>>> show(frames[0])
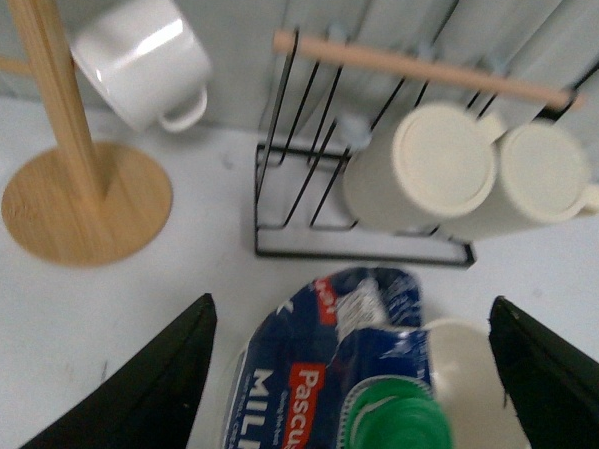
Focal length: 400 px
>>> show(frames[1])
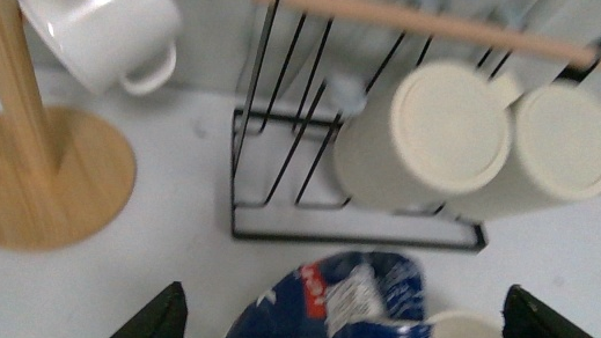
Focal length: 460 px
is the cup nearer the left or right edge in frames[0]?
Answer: left
